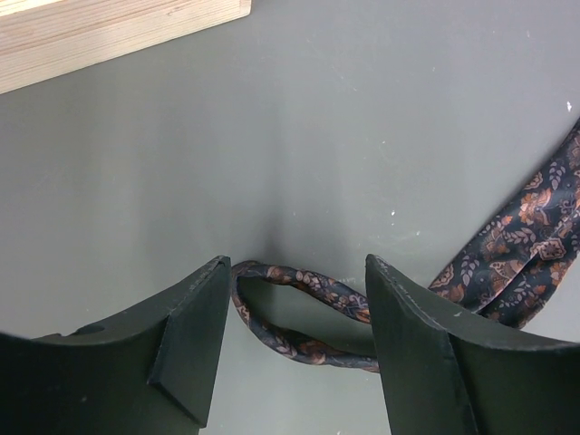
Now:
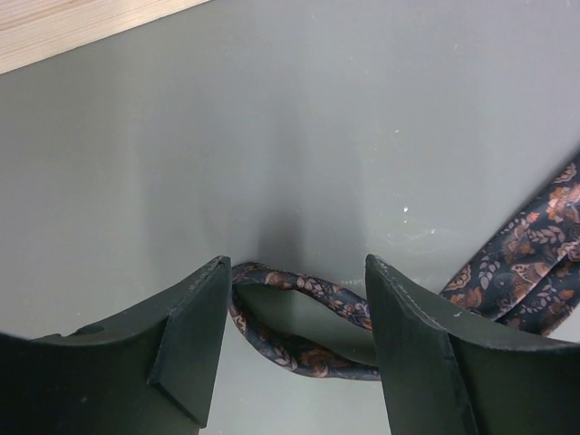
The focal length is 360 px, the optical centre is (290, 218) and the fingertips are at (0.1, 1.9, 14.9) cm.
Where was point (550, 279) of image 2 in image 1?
[524, 276]
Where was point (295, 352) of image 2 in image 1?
[294, 342]
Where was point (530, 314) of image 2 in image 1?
[508, 307]
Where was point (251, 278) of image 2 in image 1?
[254, 271]
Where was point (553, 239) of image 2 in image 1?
[525, 240]
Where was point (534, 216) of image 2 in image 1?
[508, 219]
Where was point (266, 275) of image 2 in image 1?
[268, 268]
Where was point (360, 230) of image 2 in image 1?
[351, 232]
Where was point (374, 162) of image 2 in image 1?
[363, 170]
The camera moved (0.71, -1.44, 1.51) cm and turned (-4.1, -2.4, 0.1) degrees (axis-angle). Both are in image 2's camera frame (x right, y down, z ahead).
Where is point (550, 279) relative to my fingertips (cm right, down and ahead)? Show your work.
In image 1: (524, 276)
Lens distortion: small
Without the rotation = (524, 276) rotated by (4.1, 2.4, -0.1) degrees = (544, 251)
Disparity in y = 251 - 279 = -28 px
Pixels from centre = 251 - 218 = 33 px
Depth = (focal length × move down - pixels from centre × move ahead) / disparity = (360 × (-1.44) - 33 × 1.51) / (-28) = (-518.4 - 49.83) / (-28) = -568.23 / (-28) = 20.3 cm
Right of the camera ≈ 15.0 cm
Down from the camera ≈ 3.5 cm
From the fingertips = (right, down, depth) - fingertips = (15.0, 3.5, 20.3) - (0.1, 1.9, 14.9) = (14.9, 1.6, 5.4) cm
Between the fingers? no
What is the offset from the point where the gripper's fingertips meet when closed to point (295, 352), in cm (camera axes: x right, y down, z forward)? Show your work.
In image 1: (294, 342)
Lens distortion: small
Without the rotation = (294, 342) rotated by (4.1, 2.4, -0.1) degrees = (309, 314)
Disparity in y = 314 - 352 = -38 px
Pixels from centre = 314 - 218 = 96 px
Depth = (focal length × move down - pixels from centre × move ahead) / disparity = (360 × (-1.44) - 96 × 1.51) / (-38) = (-518.4 - 144.96) / (-38) = -663.36 / (-38) = 17.5 cm
Right of the camera = (x - centre x) × depth / focal length = (295 - 290) × 17.5 / 360 = 0.2 cm
Down from the camera = (y - centre y) × depth / focal length = (352 - 218) × 17.5 / 360 = 6.5 cm
From the fingertips = (right, down, depth) - fingertips = (0.2, 6.5, 17.5) - (0.1, 1.9, 14.9) = (0.1, 4.6, 2.6) cm
Between the fingers? no
